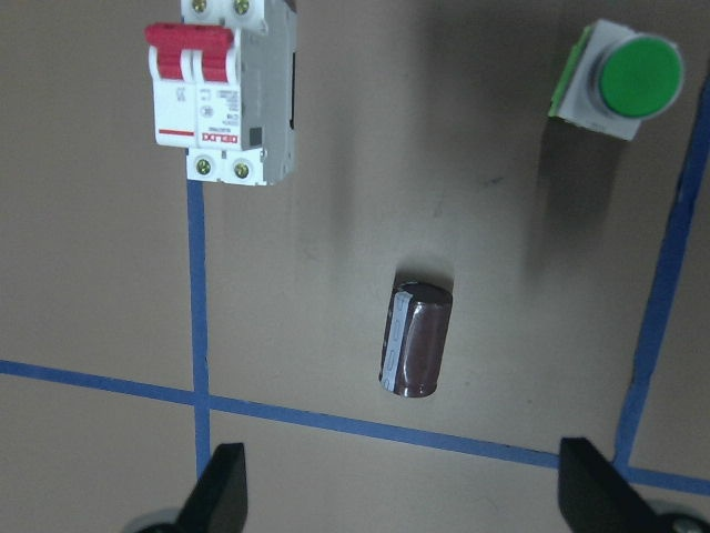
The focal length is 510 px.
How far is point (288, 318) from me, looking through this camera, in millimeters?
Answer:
284 millimeters
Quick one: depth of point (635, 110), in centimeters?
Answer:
16.9 centimeters
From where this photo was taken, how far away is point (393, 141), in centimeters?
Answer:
24.6 centimeters
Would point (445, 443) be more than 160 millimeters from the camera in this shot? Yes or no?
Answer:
Yes
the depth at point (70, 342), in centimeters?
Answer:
31.5 centimeters
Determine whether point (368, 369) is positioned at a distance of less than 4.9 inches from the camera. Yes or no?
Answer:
No
